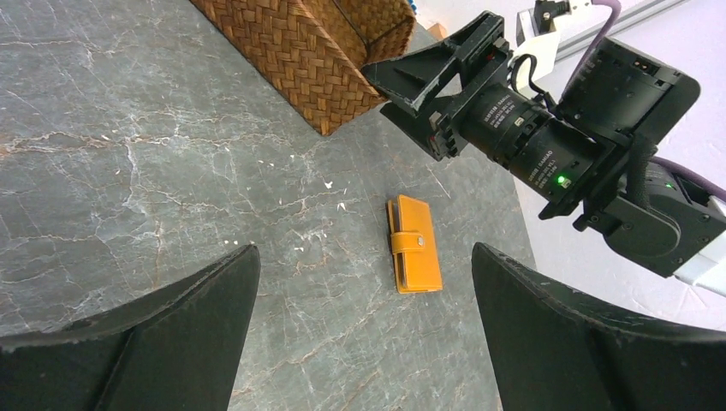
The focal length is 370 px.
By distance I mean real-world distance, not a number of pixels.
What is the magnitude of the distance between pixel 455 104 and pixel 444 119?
14mm

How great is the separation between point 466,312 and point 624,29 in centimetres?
70.3

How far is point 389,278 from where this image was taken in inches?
15.29

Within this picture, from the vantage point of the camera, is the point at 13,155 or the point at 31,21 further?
the point at 31,21

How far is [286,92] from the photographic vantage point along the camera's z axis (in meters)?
0.34

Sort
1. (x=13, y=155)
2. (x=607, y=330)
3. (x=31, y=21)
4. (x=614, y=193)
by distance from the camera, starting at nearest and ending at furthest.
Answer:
(x=607, y=330)
(x=13, y=155)
(x=31, y=21)
(x=614, y=193)

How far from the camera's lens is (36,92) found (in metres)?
0.20

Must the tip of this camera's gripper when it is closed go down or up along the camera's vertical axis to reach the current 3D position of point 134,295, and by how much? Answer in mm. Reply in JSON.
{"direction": "down", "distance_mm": 32}

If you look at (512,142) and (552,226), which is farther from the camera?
(552,226)

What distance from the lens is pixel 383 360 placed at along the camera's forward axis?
0.35m

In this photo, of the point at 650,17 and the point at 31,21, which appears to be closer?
the point at 31,21

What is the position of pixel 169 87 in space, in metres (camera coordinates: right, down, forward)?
(-0.141, -0.084, 0.258)

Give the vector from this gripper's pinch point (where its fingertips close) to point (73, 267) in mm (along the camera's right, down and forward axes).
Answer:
(-151, 13, 40)

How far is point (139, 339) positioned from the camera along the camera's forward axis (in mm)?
74

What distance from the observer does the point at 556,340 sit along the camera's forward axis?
7.9cm

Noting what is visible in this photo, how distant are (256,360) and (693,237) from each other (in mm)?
312

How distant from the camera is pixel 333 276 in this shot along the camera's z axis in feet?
1.08

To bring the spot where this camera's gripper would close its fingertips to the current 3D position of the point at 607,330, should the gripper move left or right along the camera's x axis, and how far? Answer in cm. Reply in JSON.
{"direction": "right", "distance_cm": 4.4}

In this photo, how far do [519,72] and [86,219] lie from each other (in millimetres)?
336

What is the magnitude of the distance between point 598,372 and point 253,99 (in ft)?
1.02

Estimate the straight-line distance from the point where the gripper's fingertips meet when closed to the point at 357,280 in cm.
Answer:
20.8

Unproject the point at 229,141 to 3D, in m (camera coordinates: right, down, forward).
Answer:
(-0.108, -0.050, 0.284)

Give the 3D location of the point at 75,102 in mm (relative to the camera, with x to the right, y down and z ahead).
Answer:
(-169, -60, 211)

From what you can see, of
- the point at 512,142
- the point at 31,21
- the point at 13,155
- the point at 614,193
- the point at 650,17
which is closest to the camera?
the point at 13,155

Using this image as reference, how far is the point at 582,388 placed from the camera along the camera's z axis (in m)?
0.07

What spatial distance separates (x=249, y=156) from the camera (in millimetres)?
294

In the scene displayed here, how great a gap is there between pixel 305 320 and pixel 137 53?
22.5 centimetres
